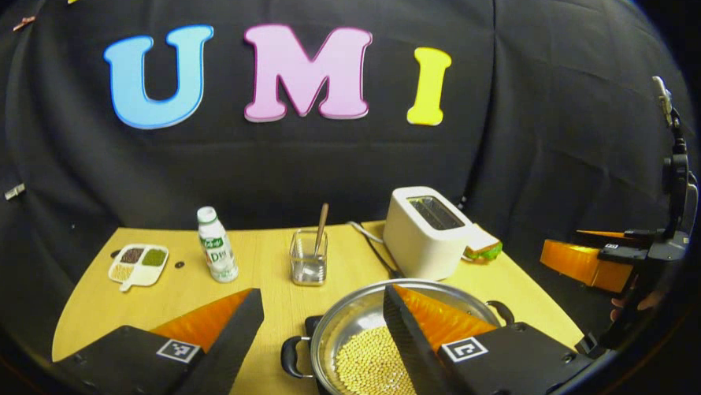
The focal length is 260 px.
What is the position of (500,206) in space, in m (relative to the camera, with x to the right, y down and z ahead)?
(0.658, 0.061, 0.965)

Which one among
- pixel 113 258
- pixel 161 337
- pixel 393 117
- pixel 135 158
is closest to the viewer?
pixel 161 337

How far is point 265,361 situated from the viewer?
13.09 inches

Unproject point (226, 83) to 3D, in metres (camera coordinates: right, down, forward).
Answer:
(-0.318, -0.336, 0.537)

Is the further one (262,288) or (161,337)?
(262,288)

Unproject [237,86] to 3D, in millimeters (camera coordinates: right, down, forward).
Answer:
(-291, -329, 552)

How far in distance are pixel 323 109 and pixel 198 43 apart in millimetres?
417

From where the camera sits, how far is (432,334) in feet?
0.300

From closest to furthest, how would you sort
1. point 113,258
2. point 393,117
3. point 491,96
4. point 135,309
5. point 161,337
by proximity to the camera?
point 161,337 → point 135,309 → point 113,258 → point 393,117 → point 491,96

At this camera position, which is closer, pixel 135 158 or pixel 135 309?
pixel 135 309

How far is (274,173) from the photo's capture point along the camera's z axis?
2.351 feet

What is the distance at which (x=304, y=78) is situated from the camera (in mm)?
605

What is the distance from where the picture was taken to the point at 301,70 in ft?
1.937

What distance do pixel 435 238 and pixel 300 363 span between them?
1.139ft

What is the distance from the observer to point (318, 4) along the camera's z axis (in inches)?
19.61

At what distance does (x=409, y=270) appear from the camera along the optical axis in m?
0.534

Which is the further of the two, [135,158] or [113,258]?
[135,158]

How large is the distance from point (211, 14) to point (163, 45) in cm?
16.0

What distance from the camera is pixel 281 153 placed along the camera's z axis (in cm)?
69.4

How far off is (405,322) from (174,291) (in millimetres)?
560

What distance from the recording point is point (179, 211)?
0.658 meters

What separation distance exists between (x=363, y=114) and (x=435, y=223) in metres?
0.428

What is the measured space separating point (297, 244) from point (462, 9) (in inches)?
42.00
